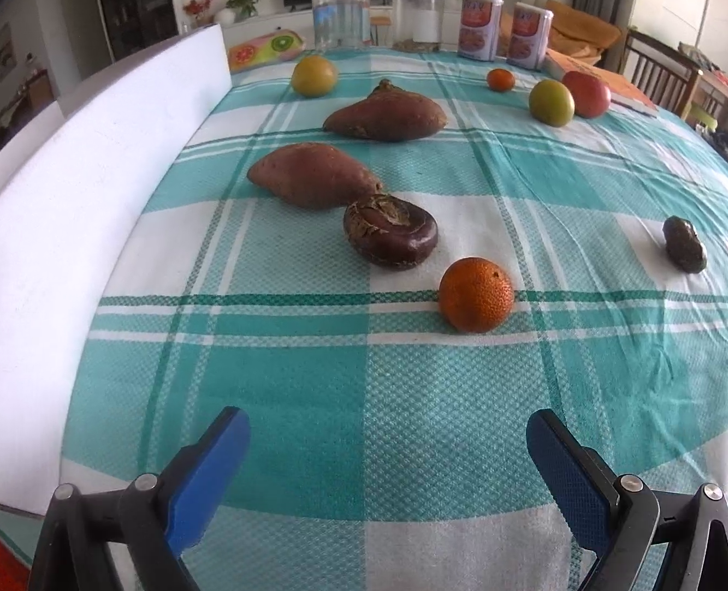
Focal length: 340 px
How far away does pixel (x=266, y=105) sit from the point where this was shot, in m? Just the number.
0.309
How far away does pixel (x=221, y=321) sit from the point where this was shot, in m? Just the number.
0.153
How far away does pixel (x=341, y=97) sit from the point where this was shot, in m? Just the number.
0.308
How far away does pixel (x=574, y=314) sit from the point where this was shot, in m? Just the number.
0.145
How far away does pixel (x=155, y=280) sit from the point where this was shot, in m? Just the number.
0.171
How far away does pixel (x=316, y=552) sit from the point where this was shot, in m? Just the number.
0.093
